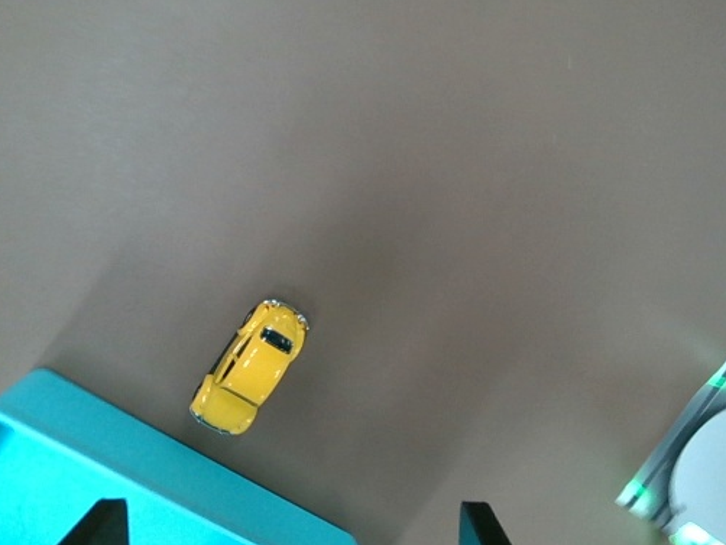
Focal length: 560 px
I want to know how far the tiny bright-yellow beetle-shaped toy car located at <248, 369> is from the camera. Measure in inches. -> 14.6 inches.
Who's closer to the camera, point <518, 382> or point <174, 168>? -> Point <174, 168>.
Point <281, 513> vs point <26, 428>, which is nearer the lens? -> Point <26, 428>.
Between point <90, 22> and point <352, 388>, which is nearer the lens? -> Point <90, 22>.
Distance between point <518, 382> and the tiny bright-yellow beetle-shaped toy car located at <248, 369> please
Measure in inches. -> 9.2 inches.
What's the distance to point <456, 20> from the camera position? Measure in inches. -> 16.0 inches.
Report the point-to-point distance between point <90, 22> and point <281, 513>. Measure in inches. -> 14.0 inches.
